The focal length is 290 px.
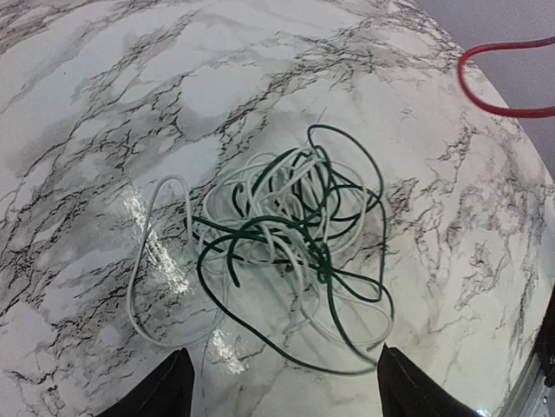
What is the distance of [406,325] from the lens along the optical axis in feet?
0.54

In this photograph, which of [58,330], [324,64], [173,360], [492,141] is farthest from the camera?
[492,141]

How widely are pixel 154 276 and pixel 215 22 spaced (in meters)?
0.20

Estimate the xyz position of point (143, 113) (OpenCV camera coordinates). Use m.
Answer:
(-0.085, -0.061, 0.157)

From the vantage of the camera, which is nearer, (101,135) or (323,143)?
(101,135)

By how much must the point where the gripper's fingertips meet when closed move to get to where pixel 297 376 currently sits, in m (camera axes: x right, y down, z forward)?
(0.006, 0.031, 0.043)

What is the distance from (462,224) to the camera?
0.677 ft

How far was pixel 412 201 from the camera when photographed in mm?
196

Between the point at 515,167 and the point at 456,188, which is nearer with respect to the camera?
the point at 456,188

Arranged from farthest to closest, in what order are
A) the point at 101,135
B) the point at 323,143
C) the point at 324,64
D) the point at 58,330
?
1. the point at 324,64
2. the point at 323,143
3. the point at 101,135
4. the point at 58,330

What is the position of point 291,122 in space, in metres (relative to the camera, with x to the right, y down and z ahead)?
(0.006, -0.060, 0.186)

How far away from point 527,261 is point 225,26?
0.36m

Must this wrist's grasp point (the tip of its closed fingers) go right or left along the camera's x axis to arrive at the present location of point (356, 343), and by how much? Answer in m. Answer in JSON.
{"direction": "right", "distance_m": 0.041}

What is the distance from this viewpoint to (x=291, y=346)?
14.0cm

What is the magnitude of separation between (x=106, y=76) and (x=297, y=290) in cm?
18.3

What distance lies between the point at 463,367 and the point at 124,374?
218 millimetres

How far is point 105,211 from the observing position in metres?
0.13

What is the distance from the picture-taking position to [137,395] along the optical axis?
6.1 cm

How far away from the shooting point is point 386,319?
16.1 cm

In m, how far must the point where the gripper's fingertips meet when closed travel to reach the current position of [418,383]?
0.05

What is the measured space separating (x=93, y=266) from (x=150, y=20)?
0.19 m

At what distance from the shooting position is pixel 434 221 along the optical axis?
0.20m

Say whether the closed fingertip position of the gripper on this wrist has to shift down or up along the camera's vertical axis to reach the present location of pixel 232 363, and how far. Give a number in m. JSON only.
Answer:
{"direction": "down", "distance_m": 0.020}

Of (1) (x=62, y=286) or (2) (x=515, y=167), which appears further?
(2) (x=515, y=167)

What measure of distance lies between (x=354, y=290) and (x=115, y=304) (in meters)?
0.13

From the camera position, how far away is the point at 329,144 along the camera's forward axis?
189 mm

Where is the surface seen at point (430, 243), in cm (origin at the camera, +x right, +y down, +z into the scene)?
(10.4, 2.1, 18.9)
